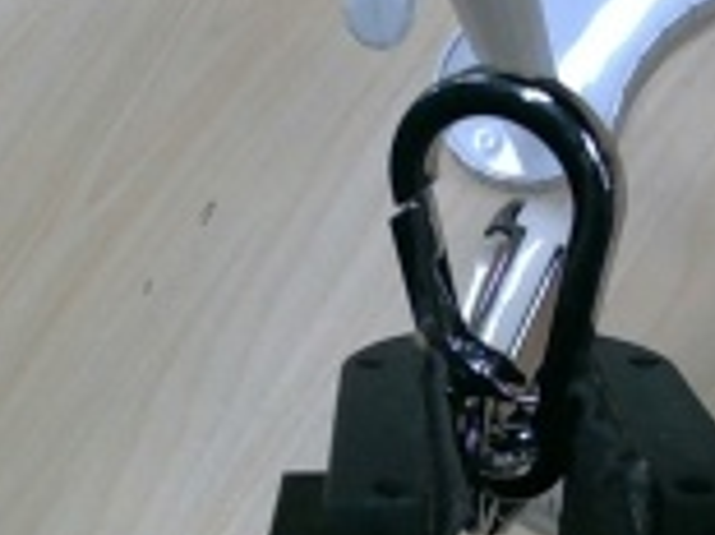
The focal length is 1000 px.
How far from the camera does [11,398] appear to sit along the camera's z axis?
35.6cm

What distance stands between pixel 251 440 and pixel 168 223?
0.08 m

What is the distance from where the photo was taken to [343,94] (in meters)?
0.34

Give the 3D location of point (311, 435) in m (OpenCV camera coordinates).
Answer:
(-0.015, 0.056, 0.329)

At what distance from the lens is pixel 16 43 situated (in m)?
0.37

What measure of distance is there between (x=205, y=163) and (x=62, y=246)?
0.06m

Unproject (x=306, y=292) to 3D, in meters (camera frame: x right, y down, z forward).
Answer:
(-0.016, 0.009, 0.335)

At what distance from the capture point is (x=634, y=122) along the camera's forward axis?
12.41 inches

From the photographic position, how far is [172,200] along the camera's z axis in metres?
0.35

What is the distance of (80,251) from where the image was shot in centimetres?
35.6

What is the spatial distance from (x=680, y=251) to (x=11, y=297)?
0.23 m

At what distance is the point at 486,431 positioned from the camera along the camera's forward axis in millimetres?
105

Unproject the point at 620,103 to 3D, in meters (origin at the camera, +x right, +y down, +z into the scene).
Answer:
(0.080, -0.049, 0.304)

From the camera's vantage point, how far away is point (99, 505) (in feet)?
1.13

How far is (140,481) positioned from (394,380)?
10.36 inches

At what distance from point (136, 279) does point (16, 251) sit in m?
0.05

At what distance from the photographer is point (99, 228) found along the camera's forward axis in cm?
35.6
